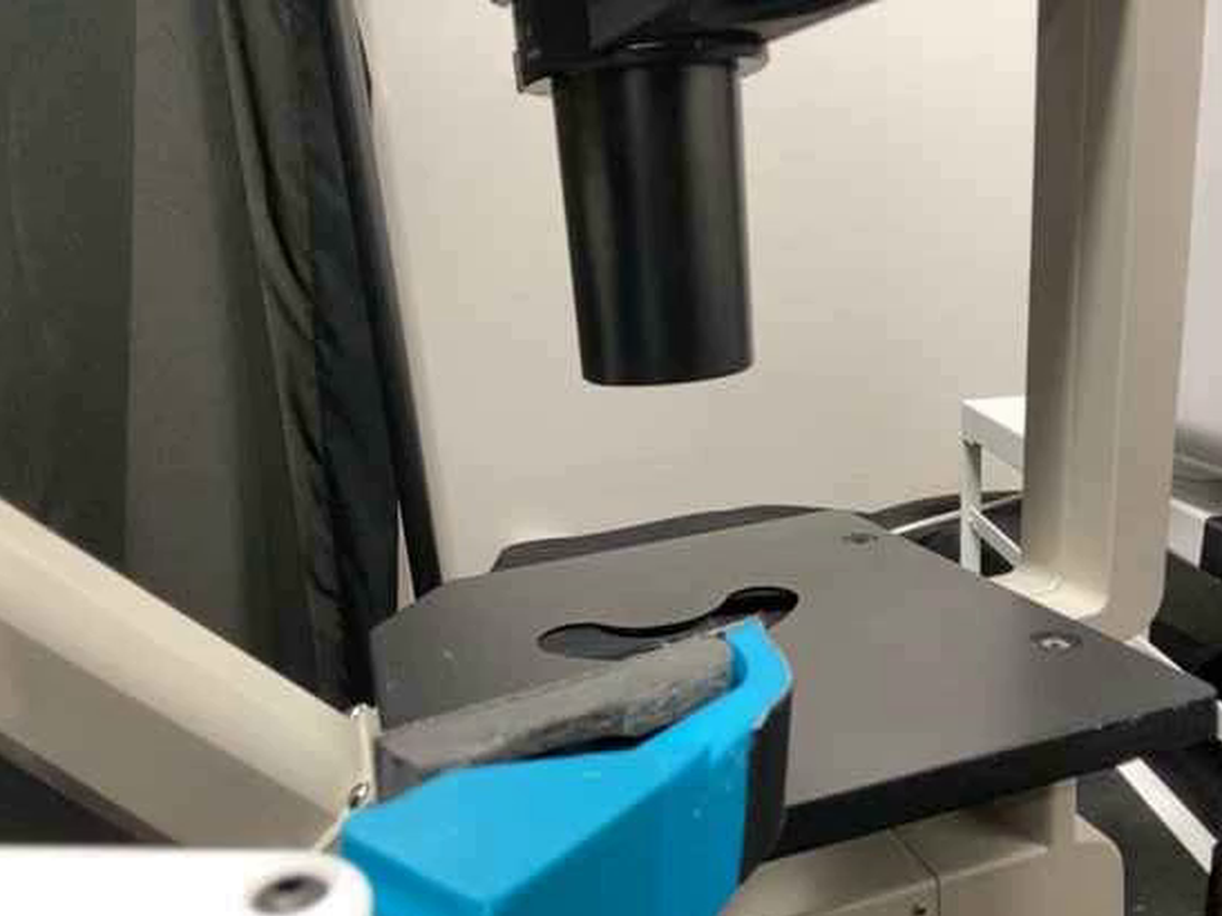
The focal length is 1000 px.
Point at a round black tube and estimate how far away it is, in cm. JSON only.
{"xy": [648, 132], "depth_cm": 21.9}
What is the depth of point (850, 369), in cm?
88.8
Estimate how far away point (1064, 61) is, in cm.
25.9
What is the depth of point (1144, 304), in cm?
26.5
